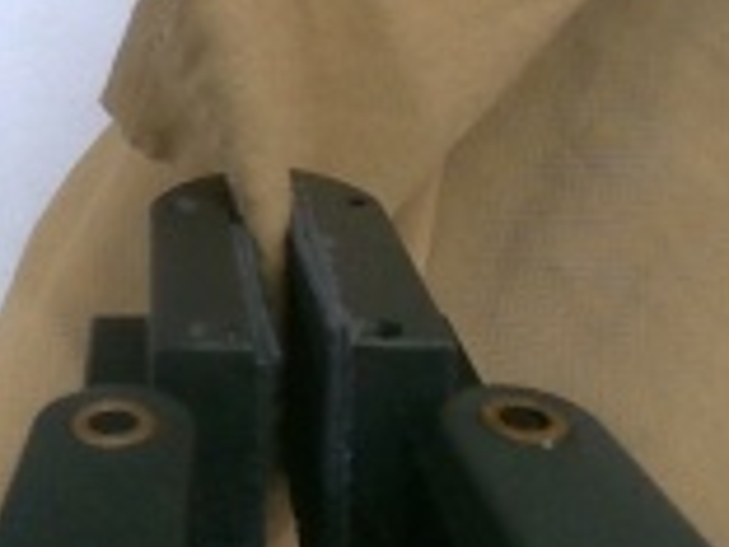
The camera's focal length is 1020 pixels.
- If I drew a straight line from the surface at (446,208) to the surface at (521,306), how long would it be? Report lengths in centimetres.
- approx. 2.1 cm
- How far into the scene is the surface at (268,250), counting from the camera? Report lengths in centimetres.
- approx. 9.5 cm
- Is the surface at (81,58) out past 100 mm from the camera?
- yes
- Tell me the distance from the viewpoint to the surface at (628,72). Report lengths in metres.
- approx. 0.195 m
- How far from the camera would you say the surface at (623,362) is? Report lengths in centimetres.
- approx. 16.3 cm
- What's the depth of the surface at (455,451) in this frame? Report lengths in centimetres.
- approx. 7.1 cm
